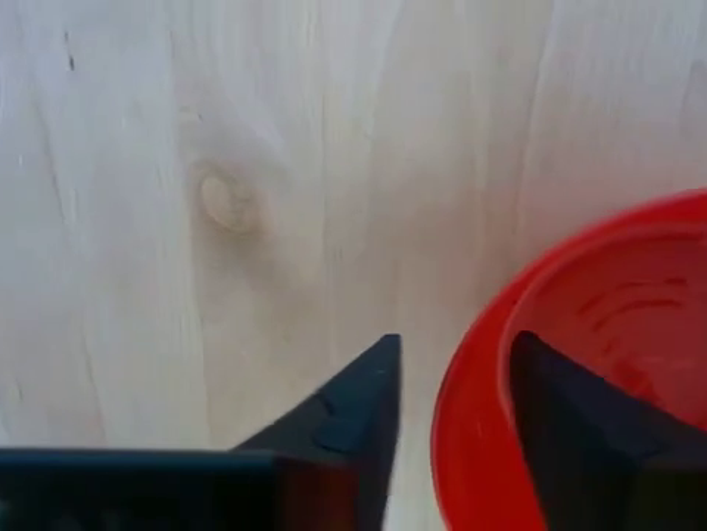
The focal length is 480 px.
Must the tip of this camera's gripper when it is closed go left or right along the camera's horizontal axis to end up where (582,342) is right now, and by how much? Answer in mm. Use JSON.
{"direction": "right", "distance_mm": 40}

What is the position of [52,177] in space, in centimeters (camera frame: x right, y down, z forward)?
(-9.7, -2.8, 16.3)

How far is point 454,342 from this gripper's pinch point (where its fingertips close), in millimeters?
39

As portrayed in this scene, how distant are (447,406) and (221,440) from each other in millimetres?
99

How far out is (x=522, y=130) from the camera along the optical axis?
0.125 meters

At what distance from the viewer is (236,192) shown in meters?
0.149

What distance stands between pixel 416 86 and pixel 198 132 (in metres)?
0.067

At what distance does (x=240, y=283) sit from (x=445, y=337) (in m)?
0.067

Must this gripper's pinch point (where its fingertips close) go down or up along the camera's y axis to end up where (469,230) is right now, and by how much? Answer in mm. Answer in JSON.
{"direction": "up", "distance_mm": 30}

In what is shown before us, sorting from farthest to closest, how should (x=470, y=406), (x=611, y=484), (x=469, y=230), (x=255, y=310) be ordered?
(x=255, y=310) > (x=469, y=230) > (x=470, y=406) > (x=611, y=484)

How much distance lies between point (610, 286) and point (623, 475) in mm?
71

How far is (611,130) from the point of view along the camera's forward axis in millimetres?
120

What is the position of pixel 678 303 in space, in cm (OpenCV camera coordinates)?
(8.1, 0.9, 11.1)

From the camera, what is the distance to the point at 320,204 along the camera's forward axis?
144mm

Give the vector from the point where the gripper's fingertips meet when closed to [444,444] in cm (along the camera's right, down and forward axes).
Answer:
(0.1, 2.1, 0.0)

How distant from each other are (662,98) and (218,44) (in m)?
0.121

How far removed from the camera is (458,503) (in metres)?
0.107

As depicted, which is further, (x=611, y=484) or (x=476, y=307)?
(x=476, y=307)

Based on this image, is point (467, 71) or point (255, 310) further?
point (255, 310)

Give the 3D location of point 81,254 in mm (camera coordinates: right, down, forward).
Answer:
(-91, -4, 168)

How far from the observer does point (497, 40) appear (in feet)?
0.399

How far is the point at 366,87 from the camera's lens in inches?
5.22

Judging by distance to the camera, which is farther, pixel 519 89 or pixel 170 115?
pixel 170 115

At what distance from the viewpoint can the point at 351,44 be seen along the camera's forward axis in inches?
5.14

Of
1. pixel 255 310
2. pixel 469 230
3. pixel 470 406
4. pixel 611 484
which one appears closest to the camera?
pixel 611 484

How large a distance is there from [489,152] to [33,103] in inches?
5.59

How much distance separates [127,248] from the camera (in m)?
0.164
